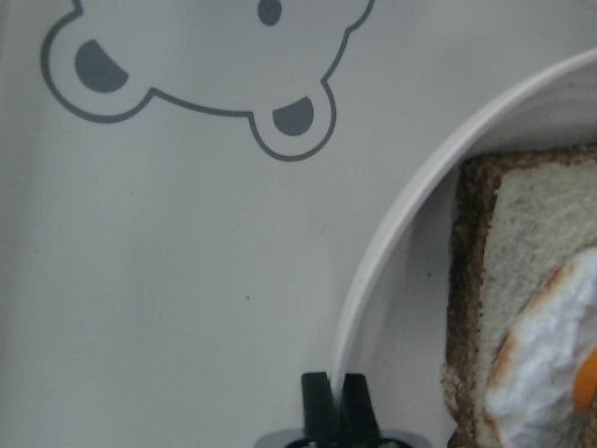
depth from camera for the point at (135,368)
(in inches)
Around 7.5 in.

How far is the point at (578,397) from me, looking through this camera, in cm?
Maybe 18.2 cm.

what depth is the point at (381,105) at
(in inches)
8.0 in.

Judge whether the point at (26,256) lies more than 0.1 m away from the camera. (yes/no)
yes

